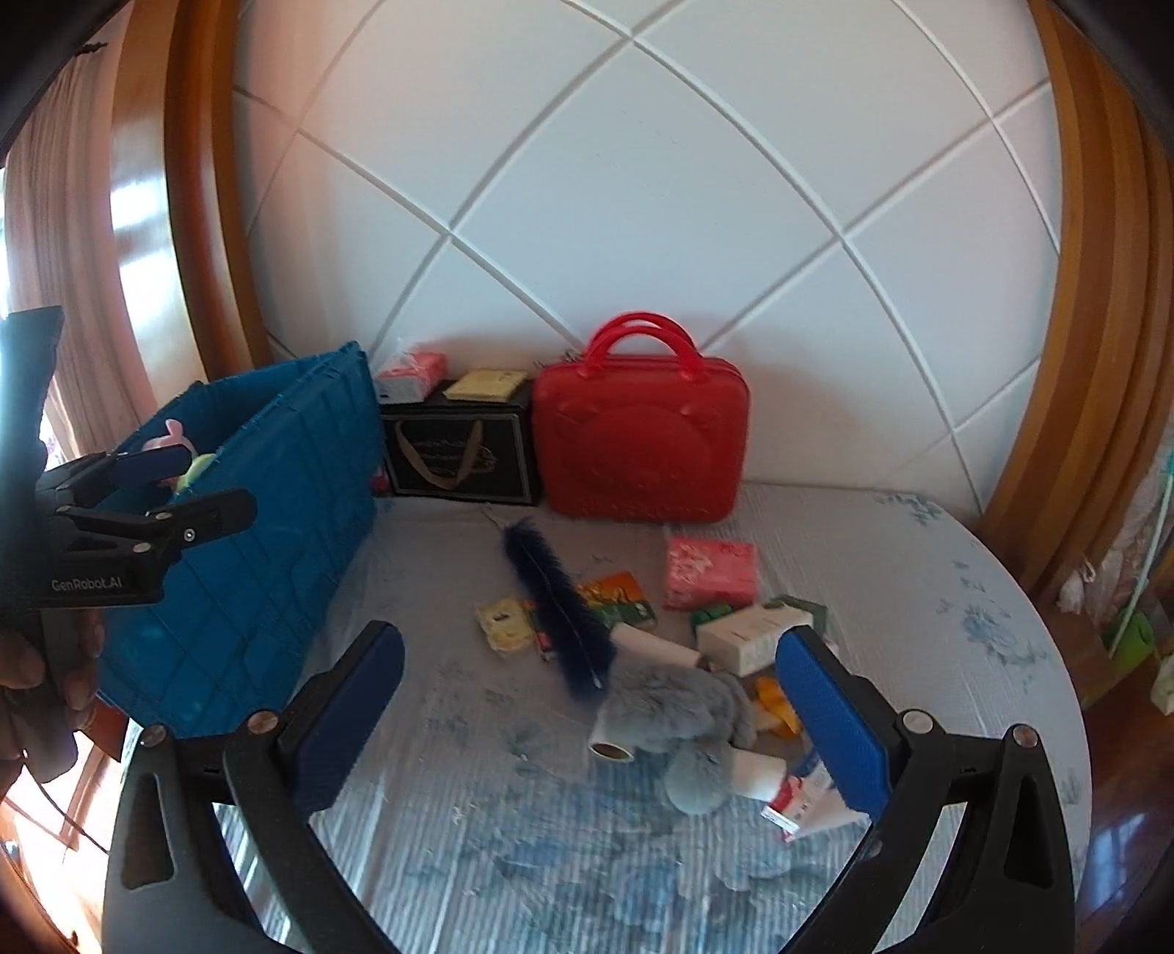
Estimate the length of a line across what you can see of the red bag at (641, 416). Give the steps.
True size ≈ 28.8 cm
Edges: (533, 412), (747, 420)
Size in pixels = √((747 − 533)² + (420 − 412)²) = 214 px
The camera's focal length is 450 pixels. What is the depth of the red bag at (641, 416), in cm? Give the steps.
Distance from the camera = focal length × true size ÷ size in pixels = 450 × 28.8 ÷ 214 = 60.6 cm
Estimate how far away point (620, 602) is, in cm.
55.2
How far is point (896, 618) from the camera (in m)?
0.503
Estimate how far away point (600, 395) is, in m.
0.571
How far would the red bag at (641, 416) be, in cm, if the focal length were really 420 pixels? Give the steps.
Distance from the camera = focal length × true size ÷ size in pixels = 420 × 28.8 ÷ 214 = 56.5 cm
